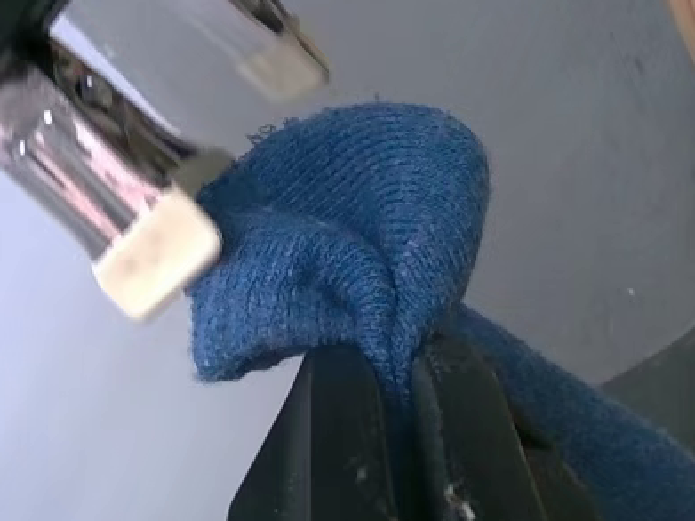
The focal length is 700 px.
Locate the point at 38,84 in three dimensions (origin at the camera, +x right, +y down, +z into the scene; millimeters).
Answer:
(-47, -27, 105)

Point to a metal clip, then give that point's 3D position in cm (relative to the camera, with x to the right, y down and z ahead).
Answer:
(123,207), at (-3.5, -0.8, 10.8)

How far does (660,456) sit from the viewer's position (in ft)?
0.361

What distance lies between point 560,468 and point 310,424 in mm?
26

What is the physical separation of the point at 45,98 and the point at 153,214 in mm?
24

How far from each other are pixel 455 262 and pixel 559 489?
3.5 centimetres

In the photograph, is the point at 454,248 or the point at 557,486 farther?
the point at 454,248

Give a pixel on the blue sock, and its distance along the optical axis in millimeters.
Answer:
(365, 242), 95 millimeters

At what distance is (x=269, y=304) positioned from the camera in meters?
0.091

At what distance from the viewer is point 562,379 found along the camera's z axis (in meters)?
0.108

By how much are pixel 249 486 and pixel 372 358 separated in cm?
2.4

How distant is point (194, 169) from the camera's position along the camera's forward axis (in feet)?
0.349

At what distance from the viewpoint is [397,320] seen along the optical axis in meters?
0.090

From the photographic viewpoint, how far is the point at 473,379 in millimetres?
79

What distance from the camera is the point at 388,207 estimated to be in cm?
9.9

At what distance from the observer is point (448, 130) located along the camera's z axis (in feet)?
0.356

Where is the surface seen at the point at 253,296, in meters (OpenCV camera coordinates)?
(-0.013, 0.005, 0.092)

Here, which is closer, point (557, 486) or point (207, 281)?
point (557, 486)
